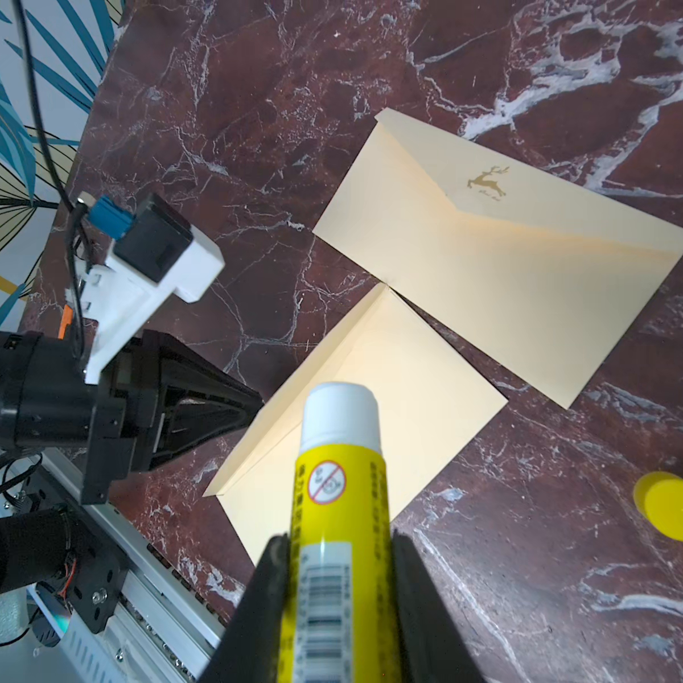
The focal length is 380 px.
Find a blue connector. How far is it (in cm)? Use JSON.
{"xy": [108, 217], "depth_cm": 18.7}
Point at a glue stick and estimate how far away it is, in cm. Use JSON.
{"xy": [340, 624], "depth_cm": 6.8}
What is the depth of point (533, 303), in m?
0.238
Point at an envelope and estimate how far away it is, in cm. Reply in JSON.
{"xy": [530, 262], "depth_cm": 24.3}
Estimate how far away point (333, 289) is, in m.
0.308
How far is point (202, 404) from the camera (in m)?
0.266
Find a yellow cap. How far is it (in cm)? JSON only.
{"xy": [674, 503], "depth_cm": 17.7}
